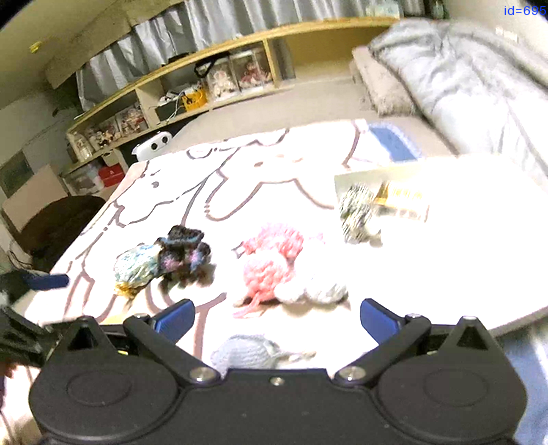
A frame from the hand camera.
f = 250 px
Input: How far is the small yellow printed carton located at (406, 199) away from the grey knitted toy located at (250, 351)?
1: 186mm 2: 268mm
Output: 2: 268mm
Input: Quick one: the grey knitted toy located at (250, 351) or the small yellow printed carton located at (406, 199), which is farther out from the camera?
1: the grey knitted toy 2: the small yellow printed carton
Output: 2: the small yellow printed carton
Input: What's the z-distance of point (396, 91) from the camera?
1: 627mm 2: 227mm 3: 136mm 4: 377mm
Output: 1: 627mm
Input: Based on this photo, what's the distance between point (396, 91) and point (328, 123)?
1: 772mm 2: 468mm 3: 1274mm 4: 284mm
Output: 4: 284mm
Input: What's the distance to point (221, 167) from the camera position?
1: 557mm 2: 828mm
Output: 1: 557mm
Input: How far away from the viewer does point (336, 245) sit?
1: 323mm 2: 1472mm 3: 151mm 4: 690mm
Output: 1: 323mm
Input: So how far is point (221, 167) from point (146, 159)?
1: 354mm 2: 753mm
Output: 2: 753mm
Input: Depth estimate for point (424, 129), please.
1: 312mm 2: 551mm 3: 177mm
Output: 2: 551mm
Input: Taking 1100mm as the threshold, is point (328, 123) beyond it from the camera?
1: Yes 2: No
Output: 2: No
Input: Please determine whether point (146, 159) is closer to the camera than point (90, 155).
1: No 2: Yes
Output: 2: Yes
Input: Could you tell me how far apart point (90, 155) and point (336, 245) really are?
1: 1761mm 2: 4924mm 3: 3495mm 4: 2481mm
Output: 1: 1761mm
